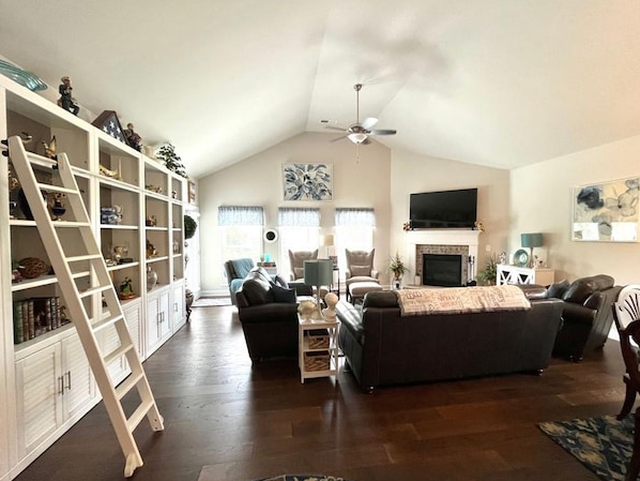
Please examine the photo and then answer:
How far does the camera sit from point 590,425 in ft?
6.73

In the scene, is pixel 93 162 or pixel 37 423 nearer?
pixel 37 423

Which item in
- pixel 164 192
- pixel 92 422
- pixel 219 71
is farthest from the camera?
pixel 164 192

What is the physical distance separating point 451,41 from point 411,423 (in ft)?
13.1

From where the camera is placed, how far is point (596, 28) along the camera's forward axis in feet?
8.94

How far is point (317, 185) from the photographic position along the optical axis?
23.8 ft

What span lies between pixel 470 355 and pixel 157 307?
11.7 feet

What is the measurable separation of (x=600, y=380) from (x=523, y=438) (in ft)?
4.77

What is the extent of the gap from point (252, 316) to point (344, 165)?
5.22m

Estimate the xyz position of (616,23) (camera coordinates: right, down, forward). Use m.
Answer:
(2.66, -1.94, 2.63)

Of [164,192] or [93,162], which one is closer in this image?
[93,162]

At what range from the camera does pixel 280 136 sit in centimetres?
677

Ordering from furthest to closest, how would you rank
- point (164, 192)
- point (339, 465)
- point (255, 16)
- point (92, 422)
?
point (164, 192) > point (255, 16) > point (92, 422) > point (339, 465)

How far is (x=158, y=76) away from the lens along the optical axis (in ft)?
9.97

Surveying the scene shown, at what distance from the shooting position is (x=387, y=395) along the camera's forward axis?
251 cm

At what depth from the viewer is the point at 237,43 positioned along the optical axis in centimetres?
302

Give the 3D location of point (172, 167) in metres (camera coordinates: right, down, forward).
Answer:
(-2.15, -1.06, 4.43)

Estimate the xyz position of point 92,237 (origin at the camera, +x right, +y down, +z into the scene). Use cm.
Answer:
(-157, -2, 209)

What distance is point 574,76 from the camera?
3317 mm

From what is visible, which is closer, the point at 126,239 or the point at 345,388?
the point at 345,388

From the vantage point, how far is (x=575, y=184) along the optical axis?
4658 mm

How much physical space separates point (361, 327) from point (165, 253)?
3.03 meters

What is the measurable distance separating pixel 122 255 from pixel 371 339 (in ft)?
9.07
